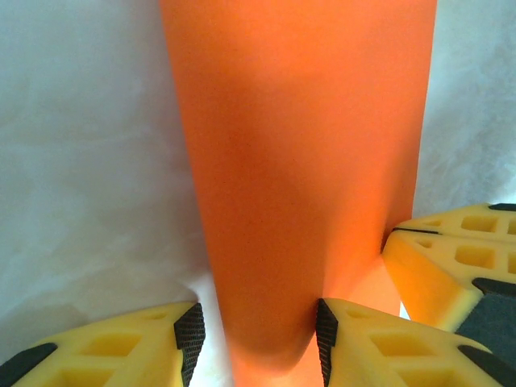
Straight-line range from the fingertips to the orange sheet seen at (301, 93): 6.3 cm.
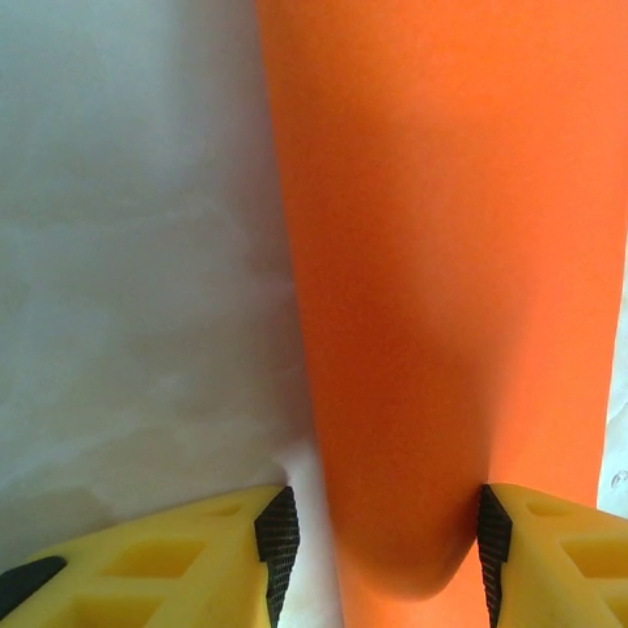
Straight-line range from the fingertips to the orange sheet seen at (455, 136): 6.5 cm.
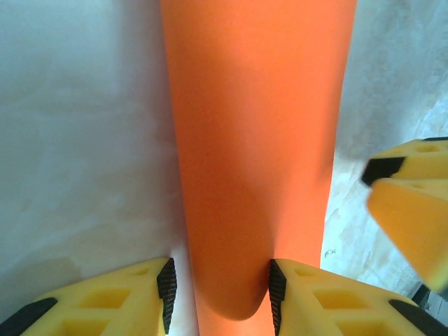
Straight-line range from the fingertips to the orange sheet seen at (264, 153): 4.2 cm.
